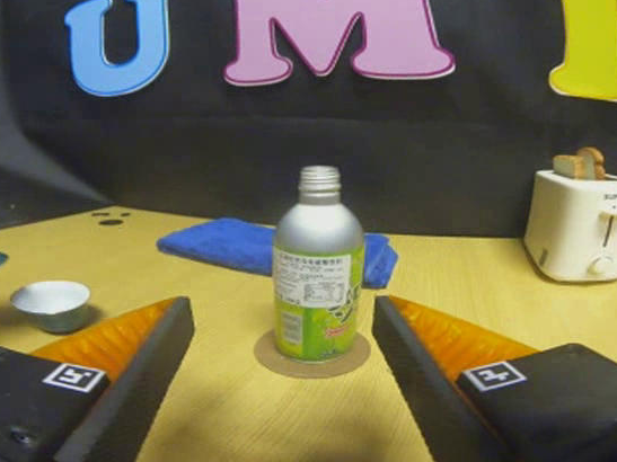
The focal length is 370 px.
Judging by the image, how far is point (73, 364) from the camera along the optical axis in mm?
94

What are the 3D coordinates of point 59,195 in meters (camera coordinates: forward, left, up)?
(0.770, 0.649, 0.079)

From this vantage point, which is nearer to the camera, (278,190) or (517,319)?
(517,319)

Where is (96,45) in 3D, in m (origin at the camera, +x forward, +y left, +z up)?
(0.550, 0.441, 0.419)

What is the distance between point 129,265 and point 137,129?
13.14 inches

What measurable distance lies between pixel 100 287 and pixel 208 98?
40.5 centimetres

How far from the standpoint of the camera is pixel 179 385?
25.5 cm

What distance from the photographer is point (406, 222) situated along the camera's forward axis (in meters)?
0.616

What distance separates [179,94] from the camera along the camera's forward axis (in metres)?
0.579

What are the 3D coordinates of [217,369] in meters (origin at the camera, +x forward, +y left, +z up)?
(0.281, 0.075, -0.137)

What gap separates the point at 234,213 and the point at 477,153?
1.519ft

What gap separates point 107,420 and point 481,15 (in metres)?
0.617

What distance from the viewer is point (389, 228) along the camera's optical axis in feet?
2.066

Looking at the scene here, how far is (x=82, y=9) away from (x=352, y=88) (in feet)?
2.065

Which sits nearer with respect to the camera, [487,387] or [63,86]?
[487,387]

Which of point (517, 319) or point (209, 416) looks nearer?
point (209, 416)

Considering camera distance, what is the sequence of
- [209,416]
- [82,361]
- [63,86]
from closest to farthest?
[82,361]
[209,416]
[63,86]

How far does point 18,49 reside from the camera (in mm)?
614

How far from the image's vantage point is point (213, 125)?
60.1 centimetres

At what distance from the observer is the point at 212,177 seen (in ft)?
2.153

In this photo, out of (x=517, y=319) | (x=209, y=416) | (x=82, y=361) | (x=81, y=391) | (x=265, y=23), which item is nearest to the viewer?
(x=81, y=391)

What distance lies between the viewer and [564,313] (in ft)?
1.028

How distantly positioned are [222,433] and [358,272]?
0.540 feet
